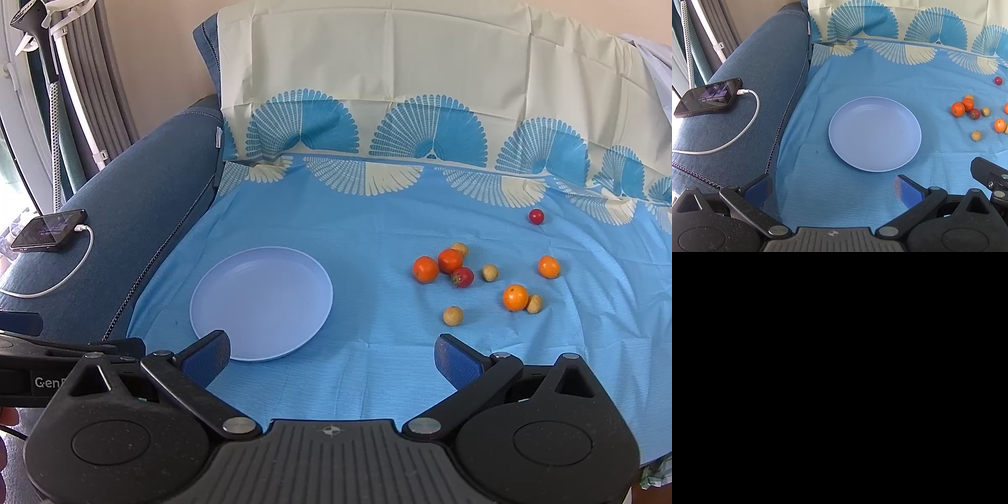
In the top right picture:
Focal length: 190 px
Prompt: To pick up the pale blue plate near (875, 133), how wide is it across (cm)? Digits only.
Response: 19.4

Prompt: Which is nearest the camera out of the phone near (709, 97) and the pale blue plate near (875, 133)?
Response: phone

